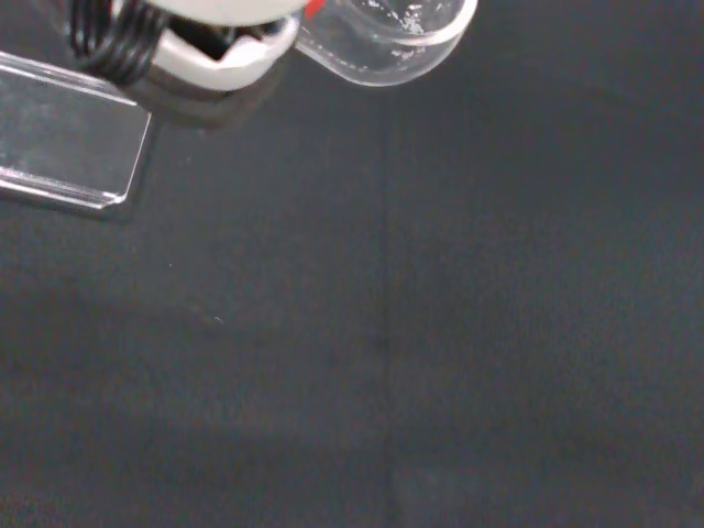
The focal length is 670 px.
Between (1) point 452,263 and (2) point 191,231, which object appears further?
(1) point 452,263

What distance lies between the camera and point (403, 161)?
491 mm

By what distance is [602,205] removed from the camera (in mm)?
537

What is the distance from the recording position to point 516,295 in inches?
17.56

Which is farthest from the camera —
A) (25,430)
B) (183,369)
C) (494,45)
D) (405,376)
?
(494,45)

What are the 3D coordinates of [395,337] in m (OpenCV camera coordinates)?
(0.024, 0.042, 0.394)

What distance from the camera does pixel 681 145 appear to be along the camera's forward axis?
0.631 meters

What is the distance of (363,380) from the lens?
0.369 meters

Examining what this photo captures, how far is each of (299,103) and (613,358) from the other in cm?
27.9

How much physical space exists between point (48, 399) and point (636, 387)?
343mm

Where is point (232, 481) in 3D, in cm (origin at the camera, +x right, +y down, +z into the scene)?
(-5.7, 10.1, 31.5)

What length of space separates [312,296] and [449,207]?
138mm

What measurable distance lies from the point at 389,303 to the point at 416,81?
0.232 meters

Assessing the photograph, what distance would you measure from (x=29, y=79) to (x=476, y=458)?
1.148 feet

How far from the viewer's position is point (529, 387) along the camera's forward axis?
0.404 metres

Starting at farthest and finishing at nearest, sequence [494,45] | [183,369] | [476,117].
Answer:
[494,45] → [476,117] → [183,369]

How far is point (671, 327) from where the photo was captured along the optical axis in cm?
47.9

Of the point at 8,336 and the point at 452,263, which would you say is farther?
the point at 452,263

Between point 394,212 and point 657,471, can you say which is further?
point 394,212

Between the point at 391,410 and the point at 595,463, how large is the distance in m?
0.125

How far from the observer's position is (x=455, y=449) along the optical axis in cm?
36.4

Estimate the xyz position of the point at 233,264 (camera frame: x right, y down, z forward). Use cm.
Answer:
(-7.0, 0.0, 38.7)

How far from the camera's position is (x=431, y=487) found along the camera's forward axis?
346 mm
